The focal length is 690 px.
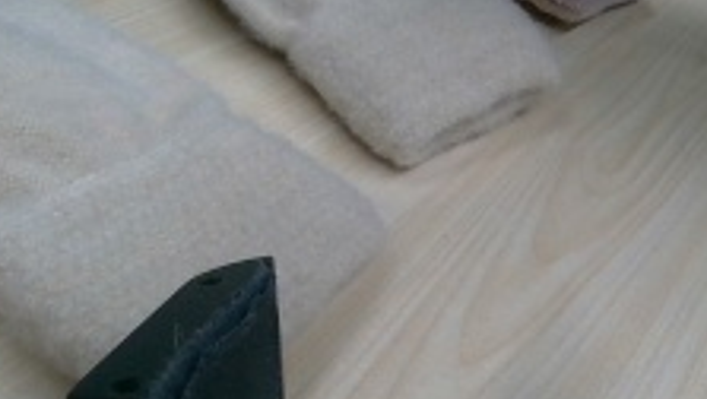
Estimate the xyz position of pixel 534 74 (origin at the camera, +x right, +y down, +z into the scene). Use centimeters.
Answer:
(6.1, -4.2, 22.8)

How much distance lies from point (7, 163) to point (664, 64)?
0.234 meters

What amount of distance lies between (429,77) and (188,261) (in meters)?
0.098

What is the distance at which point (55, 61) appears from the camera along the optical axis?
6.83 inches

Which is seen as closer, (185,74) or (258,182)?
(258,182)

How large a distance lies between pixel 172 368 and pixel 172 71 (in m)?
0.134

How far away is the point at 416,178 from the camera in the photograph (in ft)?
0.650

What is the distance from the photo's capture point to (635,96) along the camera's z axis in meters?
0.251

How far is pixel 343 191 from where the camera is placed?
0.567ft

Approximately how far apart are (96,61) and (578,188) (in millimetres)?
138

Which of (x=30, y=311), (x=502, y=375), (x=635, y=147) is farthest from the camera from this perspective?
(x=635, y=147)

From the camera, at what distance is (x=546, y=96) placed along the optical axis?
238 mm

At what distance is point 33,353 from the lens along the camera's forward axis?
14.3 cm

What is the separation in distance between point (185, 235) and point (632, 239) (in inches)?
5.03

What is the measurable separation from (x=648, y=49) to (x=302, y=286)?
0.200m

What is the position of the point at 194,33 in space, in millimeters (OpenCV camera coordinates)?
(-46, -50, 223)

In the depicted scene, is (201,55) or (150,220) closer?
(150,220)

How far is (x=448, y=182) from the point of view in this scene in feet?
0.654

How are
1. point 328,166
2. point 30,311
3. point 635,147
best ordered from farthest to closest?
point 635,147 → point 328,166 → point 30,311

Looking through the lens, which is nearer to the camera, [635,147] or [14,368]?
[14,368]

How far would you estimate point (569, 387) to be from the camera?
158mm

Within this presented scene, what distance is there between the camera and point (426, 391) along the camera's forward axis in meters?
0.152

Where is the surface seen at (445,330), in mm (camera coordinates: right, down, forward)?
(22, 32, 164)
